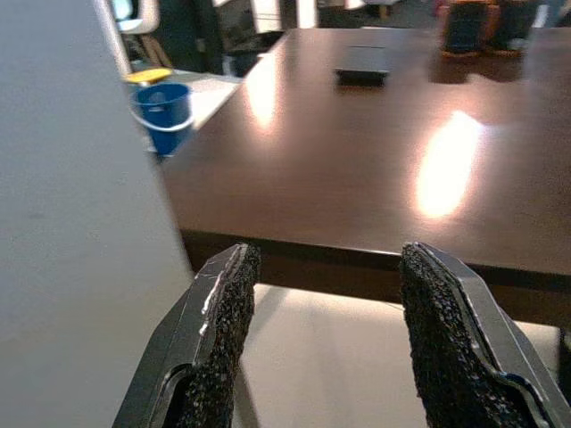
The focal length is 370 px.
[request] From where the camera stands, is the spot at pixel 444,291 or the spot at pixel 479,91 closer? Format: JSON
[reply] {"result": "spot at pixel 444,291"}
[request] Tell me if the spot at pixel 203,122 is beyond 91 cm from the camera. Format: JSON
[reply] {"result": false}
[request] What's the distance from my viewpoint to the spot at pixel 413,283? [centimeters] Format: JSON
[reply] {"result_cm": 9.8}
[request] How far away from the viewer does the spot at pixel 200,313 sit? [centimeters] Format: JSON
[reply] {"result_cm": 7.7}
